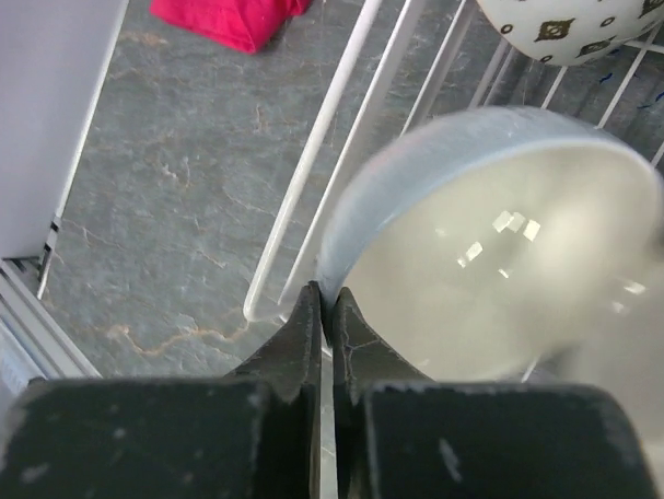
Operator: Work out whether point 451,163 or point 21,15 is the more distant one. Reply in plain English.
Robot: Point 21,15, by depth.
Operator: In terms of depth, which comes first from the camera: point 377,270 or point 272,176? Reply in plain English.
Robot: Point 377,270 is nearer the lens.
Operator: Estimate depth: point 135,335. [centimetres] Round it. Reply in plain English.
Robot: Approximately 41 cm.
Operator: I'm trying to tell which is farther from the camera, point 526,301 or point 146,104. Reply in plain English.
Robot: It would be point 146,104.
